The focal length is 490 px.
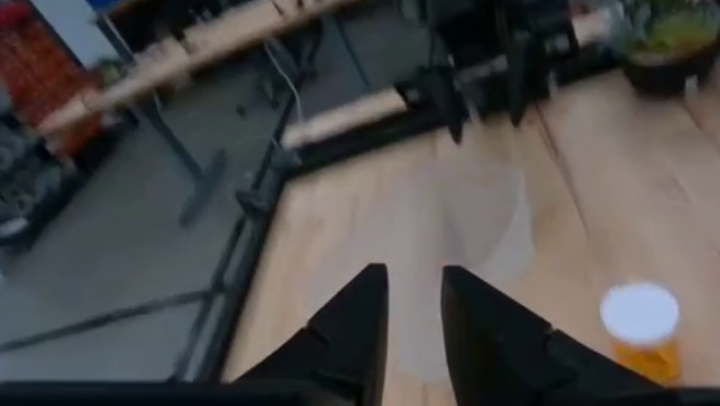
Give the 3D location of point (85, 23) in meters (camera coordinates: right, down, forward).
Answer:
(-2.228, -1.458, 4.069)

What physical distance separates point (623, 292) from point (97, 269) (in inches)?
117.52

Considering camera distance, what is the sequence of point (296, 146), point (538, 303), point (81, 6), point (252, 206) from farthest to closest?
point (81, 6)
point (296, 146)
point (252, 206)
point (538, 303)

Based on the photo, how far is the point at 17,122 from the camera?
150.29 inches

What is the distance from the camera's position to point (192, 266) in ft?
7.784

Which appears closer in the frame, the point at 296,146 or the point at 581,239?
the point at 581,239

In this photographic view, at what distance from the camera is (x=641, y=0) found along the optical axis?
1.739 feet

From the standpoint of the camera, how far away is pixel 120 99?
2257 mm

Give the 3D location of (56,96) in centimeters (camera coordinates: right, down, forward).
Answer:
(-245.0, -86.0, 405.3)

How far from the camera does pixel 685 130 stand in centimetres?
49.9

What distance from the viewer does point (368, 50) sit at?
3.247 m

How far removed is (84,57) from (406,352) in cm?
465.4

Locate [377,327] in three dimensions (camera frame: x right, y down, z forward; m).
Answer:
(0.003, 0.019, 0.076)

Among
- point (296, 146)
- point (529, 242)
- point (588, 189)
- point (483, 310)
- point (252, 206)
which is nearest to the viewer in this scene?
point (483, 310)

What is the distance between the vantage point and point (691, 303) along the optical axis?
1.187ft

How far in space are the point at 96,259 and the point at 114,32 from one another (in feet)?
6.082

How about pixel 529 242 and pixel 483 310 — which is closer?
pixel 483 310

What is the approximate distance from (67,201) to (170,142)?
158.1 cm

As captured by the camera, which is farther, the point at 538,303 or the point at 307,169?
the point at 307,169

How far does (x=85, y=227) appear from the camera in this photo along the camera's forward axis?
3.355 metres

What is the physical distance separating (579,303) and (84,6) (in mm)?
4630

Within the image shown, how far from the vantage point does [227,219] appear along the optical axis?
2.579m

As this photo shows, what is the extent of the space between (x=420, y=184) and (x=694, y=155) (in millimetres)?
272
